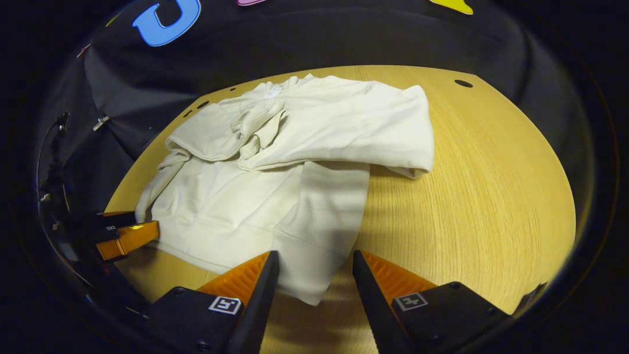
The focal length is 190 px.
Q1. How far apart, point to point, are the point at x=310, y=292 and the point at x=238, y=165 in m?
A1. About 0.211 m apart.

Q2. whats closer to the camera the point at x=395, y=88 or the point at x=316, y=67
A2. The point at x=395, y=88, I think.

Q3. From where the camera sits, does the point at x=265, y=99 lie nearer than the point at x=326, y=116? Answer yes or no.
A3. No.

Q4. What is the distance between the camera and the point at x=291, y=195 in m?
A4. The camera is 0.200 m from the point at x=291, y=195.

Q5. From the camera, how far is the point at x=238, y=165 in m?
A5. 0.257 m from the camera.

